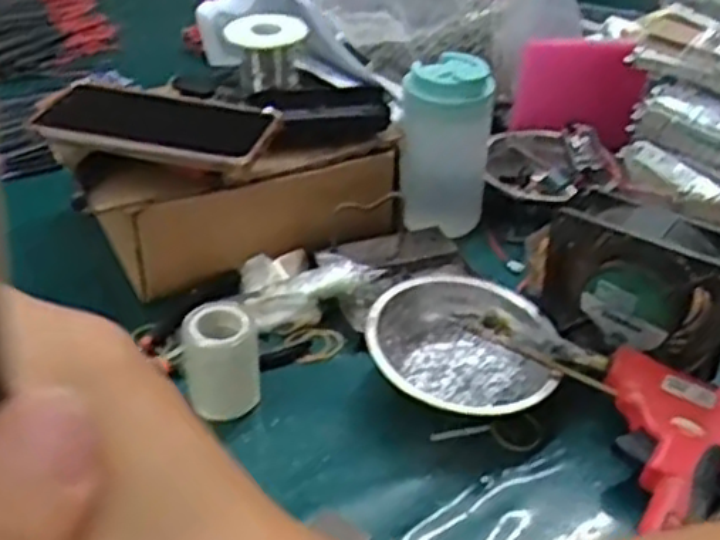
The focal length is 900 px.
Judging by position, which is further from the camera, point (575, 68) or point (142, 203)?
point (575, 68)

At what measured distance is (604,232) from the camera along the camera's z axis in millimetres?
567

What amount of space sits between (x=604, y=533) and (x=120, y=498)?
0.41 meters

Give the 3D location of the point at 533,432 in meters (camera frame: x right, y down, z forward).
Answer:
(0.111, 0.104, 0.570)

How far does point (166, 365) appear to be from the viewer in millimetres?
618

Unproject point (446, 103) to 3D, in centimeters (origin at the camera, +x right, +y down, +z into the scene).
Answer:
(6.8, -13.0, 69.7)

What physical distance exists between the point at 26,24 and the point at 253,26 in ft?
1.39

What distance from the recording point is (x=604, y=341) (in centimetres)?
60.7

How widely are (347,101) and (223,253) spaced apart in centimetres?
16.1

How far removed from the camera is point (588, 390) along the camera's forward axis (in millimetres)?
562

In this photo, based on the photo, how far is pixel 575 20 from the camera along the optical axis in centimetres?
85.1

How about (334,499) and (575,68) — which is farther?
(575,68)

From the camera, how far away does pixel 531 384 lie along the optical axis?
593 mm

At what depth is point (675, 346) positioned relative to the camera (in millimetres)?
619

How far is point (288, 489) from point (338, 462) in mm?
38

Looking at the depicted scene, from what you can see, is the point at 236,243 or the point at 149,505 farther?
the point at 236,243

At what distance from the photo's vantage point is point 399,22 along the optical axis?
80.9 cm

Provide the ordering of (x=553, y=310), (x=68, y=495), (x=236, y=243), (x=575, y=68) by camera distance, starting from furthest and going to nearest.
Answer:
1. (x=575, y=68)
2. (x=236, y=243)
3. (x=553, y=310)
4. (x=68, y=495)

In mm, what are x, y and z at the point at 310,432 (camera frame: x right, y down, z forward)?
(-32, 105, 578)

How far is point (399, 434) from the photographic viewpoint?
22.78 inches

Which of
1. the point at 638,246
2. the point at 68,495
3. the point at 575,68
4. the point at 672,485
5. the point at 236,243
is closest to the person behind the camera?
the point at 68,495

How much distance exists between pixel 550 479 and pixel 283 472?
162 millimetres

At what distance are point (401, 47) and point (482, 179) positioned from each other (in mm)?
165
